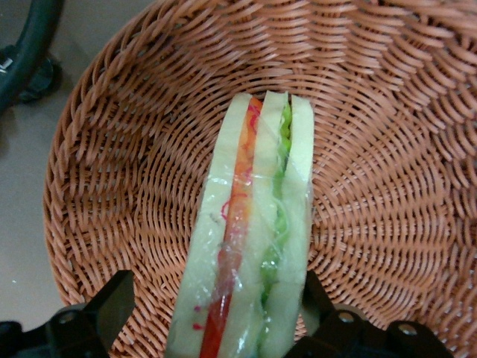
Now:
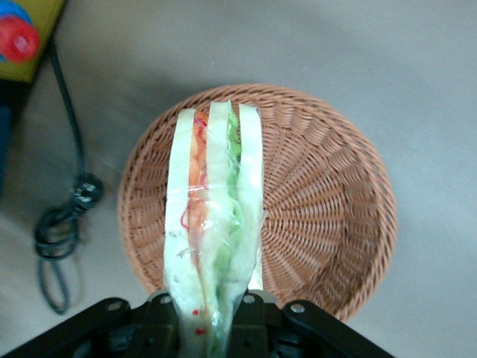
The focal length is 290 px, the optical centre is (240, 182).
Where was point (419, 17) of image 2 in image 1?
out of view
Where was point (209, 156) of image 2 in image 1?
moved
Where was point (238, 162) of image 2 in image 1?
moved
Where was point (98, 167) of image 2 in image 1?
[62, 41]
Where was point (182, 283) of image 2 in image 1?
moved
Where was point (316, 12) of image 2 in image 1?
out of view
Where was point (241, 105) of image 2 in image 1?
moved
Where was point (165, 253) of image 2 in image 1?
moved
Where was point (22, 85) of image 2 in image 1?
out of view
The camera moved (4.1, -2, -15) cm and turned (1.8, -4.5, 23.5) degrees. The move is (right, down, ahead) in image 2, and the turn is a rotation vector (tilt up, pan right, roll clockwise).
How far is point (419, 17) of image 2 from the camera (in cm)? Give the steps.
Same point in image 1: out of view, so can't triangulate
Depth by eye: about 28.5 cm
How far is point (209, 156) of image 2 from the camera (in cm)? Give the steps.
Same point in image 1: it moved, so can't triangulate
Depth by eye: about 13.3 cm
